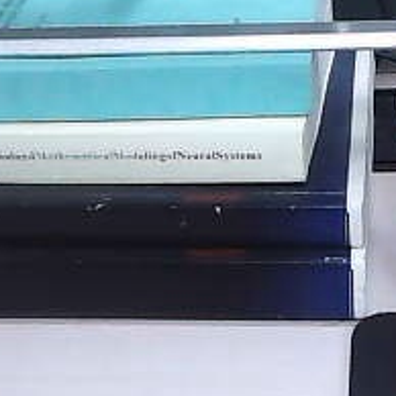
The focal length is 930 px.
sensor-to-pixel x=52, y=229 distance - 0.395 metres
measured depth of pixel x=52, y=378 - 0.367 metres
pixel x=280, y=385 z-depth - 0.348 metres
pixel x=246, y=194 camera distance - 0.383 metres
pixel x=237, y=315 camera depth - 0.384 metres
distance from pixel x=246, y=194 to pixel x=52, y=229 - 0.082 metres
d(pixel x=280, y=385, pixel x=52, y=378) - 0.089 metres
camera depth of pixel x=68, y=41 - 0.404 metres
